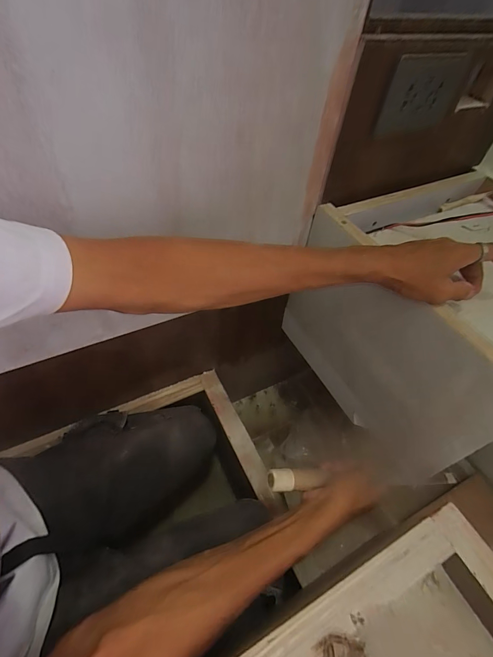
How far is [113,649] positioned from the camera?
273mm

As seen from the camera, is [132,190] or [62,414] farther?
[62,414]

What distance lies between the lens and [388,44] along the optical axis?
0.36 meters

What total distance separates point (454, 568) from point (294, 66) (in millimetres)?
530

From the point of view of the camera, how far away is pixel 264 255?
32.0 cm

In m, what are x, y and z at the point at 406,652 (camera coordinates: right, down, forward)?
(0.155, 0.313, 0.321)

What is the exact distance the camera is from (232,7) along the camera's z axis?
260mm

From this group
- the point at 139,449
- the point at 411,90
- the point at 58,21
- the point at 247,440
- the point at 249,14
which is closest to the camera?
the point at 58,21

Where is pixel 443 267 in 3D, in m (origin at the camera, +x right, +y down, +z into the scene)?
(0.203, -0.063, 0.342)

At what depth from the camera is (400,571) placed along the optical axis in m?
0.32

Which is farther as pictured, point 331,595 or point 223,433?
point 223,433

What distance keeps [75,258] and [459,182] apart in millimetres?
613

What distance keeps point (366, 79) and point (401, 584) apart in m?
0.53

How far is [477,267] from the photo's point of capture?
0.39 meters

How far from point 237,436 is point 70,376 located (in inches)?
11.58

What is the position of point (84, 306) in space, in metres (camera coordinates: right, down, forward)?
(-0.138, -0.019, 0.284)

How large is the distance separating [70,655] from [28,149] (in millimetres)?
407

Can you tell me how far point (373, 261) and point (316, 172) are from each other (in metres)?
0.16

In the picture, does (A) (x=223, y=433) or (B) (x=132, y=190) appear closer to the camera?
(B) (x=132, y=190)

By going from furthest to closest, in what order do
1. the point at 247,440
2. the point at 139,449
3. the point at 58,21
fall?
1. the point at 247,440
2. the point at 139,449
3. the point at 58,21

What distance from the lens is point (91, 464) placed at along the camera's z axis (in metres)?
0.48

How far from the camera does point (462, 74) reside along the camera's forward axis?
0.43m

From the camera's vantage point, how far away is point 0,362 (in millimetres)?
393
